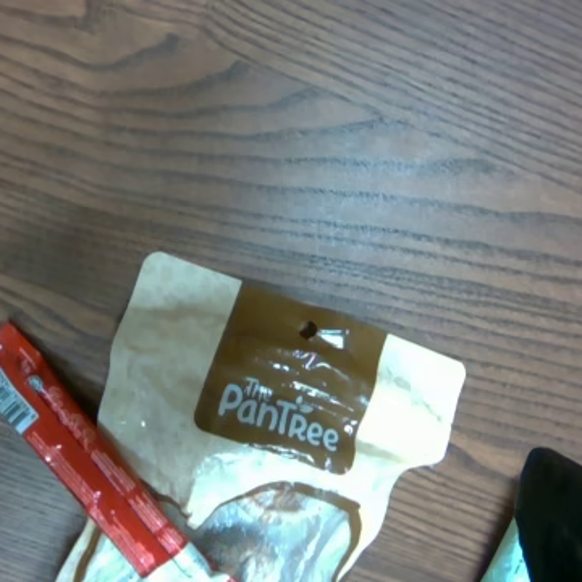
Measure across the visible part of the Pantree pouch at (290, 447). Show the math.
Real span ~ 13.4 cm
Edges: (107, 385), (393, 482)
Apparent span = sqrt((393 - 107)**2 + (482 - 385)**2) = 302 px
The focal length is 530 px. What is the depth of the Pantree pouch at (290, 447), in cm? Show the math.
Distance from the camera = focal length * real span / apparent span = 530 * 13.4 / 302 = 23.5 cm
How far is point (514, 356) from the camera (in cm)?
24.3
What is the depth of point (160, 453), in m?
0.225
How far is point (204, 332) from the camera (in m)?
0.225
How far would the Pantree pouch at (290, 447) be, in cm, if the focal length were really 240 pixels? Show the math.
Distance from the camera = focal length * real span / apparent span = 240 * 13.4 / 302 = 10.6 cm
